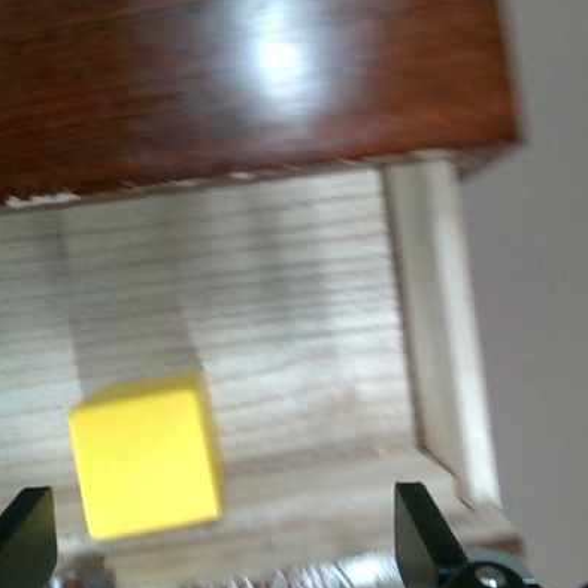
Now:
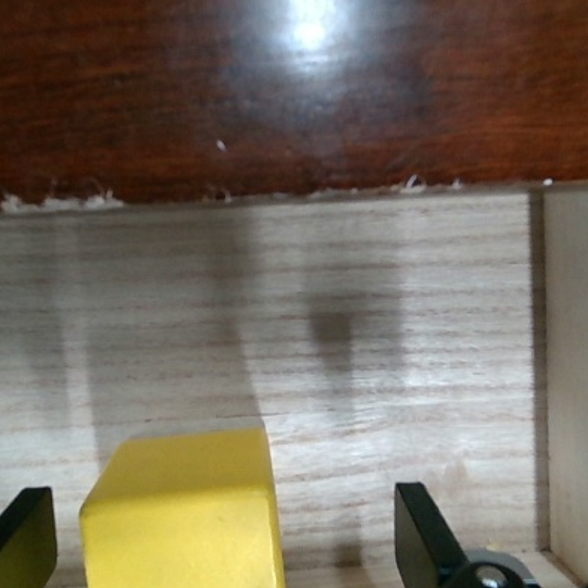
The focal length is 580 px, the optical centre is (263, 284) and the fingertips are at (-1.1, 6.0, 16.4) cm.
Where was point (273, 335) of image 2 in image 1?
[205, 301]
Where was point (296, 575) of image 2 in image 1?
[236, 480]
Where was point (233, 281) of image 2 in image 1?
[172, 265]
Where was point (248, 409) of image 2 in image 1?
[190, 358]
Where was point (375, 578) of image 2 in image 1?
[296, 479]
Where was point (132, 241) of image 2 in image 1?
[98, 241]
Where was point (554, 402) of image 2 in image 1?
[413, 335]
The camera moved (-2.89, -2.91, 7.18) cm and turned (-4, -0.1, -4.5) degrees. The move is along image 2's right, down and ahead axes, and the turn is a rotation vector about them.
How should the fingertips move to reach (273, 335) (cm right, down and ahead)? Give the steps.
Match in image 1: (205, 301)
Lens distortion: small
Corrected for the turn = (205, 301) rotated by (4, 0.1, 4.5) degrees = (206, 256)
Disparity in y = 256 − 335 = -79 px
Pixels from centre = 256 − 284 = -28 px
Depth = (focal length × move down − pixels from centre × move ahead) / disparity = (580 × (-2.91) − (-28) × 7.18) / (-79) = (-1687.8 − (-201.04)) / (-79) = -1486.76 / (-79) = 18.8 cm
Right of the camera = (x − centre x) × depth / focal length = (273 − 263) × 18.8 / 580 = 0.3 cm
Down from the camera = (y − centre y) × depth / focal length = (335 − 284) × 18.8 / 580 = 1.7 cm
From the fingertips = (right, down, depth) − fingertips = (0.3, 1.7, 18.8) − (-1.1, 6.0, 16.4) = (1.4, -4.3, 2.4) cm
Between the fingers? no
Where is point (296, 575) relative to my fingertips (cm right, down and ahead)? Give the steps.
Match in image 1: (236, 480)
Lens distortion: small
Corrected for the turn = (236, 480) rotated by (4, 0.1, 4.5) degrees = (224, 433)
Disparity in y = 433 − 575 = -142 px
Pixels from centre = 433 − 284 = 149 px
Depth = (focal length × move down − pixels from centre × move ahead) / disparity = (580 × (-2.91) − 149 × 7.18) / (-142) = (-1687.8 − 1069.82) / (-142) = -2757.62 / (-142) = 19.4 cm
Right of the camera = (x − centre x) × depth / focal length = (296 − 263) × 19.4 / 580 = 1.1 cm
Down from the camera = (y − centre y) × depth / focal length = (575 − 284) × 19.4 / 580 = 9.7 cm
From the fingertips = (right, down, depth) − fingertips = (1.1, 9.7, 19.4) − (-1.1, 6.0, 16.4) = (2.2, 3.7, 3.0) cm
Between the fingers? no
